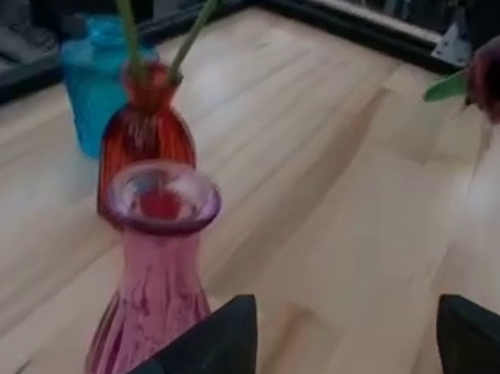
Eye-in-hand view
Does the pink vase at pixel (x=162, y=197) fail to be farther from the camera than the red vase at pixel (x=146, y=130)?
Yes.
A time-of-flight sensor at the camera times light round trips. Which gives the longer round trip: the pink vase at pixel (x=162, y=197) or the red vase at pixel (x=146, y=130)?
The red vase.
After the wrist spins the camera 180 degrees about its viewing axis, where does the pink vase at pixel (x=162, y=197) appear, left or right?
Right.
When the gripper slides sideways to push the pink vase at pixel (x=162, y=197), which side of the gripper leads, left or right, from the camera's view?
Left.
